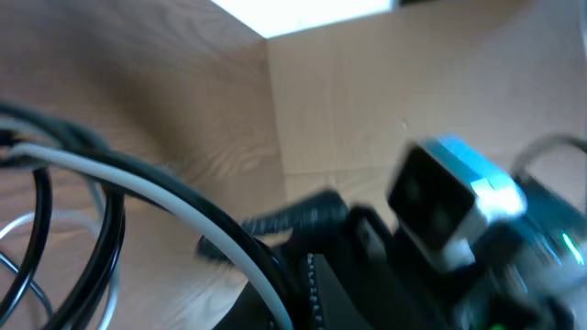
1. I want to know how far the spot at pixel (493, 158) is from the camera.
76.5 cm
2. I want to know how far the spot at pixel (532, 51) is from the camera.
70.7 cm
3. I want to know how far the spot at pixel (421, 52) is from the camera.
77.0 cm
4. I want to know how far the spot at pixel (417, 126) is from the camera.
80.0 cm
5. I want to know how far the spot at pixel (495, 198) is from the camera.
10.6 cm
6. I want to know how far the spot at pixel (228, 196) is from the camera.
59.1 cm
